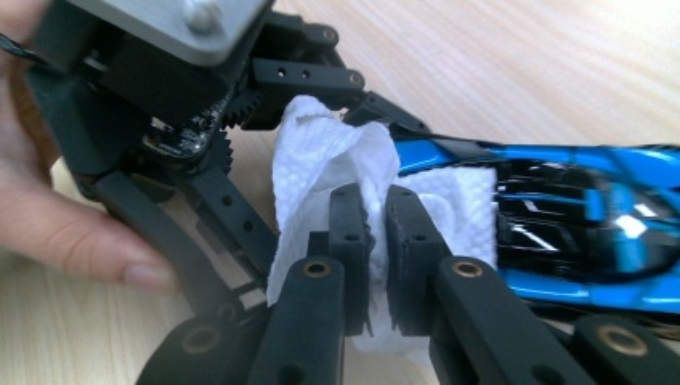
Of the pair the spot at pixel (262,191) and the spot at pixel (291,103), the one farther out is the spot at pixel (262,191).
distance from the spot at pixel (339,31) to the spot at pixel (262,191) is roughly 5 inches
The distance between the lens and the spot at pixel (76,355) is 6 inches.
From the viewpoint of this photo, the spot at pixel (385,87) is 8 inches away.
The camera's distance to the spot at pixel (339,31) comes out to 9 inches.
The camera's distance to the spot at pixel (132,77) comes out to 3 inches.
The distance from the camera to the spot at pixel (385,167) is 4 inches.
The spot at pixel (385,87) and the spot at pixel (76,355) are 8 inches apart.
